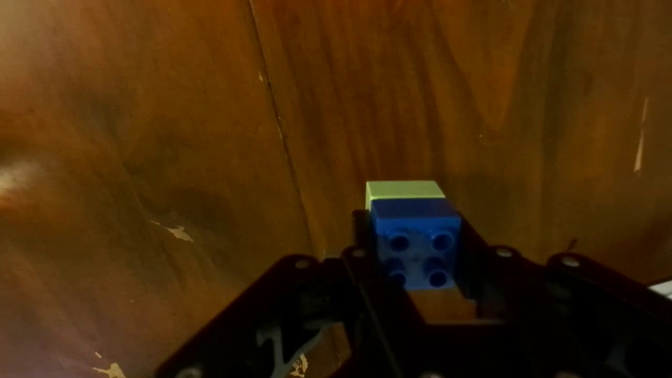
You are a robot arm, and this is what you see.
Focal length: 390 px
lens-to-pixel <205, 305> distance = 23.2 cm
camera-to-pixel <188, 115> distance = 18.2 cm
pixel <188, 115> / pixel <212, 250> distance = 7.7 cm
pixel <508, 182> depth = 20.7 cm
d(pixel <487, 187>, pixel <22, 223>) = 24.6 cm
